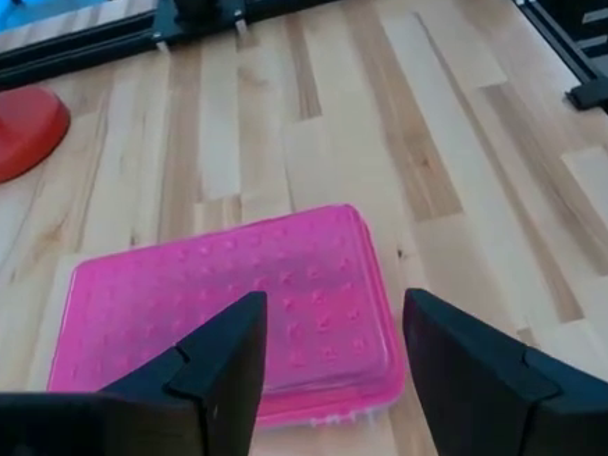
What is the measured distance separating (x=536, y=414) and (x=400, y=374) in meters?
0.190

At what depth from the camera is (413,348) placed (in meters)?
0.098

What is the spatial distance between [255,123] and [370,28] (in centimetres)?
19.2

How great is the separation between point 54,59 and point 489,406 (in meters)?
0.712

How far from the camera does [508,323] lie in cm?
29.3

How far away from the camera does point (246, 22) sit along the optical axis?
1.955ft

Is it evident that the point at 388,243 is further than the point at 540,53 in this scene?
No

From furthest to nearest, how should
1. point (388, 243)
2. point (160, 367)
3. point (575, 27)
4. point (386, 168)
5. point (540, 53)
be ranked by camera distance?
point (575, 27)
point (540, 53)
point (386, 168)
point (388, 243)
point (160, 367)

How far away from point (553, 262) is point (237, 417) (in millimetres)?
300

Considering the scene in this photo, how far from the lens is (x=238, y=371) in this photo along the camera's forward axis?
76 millimetres

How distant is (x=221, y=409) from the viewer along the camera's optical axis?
0.066 meters

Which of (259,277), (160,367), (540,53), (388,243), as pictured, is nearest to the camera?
(160,367)

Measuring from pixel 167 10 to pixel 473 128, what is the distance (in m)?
0.451

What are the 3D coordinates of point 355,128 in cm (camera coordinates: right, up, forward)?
(4.9, 9.5, 43.4)

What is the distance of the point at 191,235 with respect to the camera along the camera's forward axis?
393 mm

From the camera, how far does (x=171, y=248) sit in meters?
0.306

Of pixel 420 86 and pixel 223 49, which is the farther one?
pixel 223 49

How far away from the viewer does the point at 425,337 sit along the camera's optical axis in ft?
0.298

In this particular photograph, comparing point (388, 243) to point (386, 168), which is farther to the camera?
point (386, 168)

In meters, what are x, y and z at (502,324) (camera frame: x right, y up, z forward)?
(0.129, -0.063, 0.293)

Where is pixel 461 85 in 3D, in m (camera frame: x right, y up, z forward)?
(0.153, 0.139, 0.442)

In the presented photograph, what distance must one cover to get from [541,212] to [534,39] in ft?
0.744

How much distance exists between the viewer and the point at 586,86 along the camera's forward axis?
0.397 m
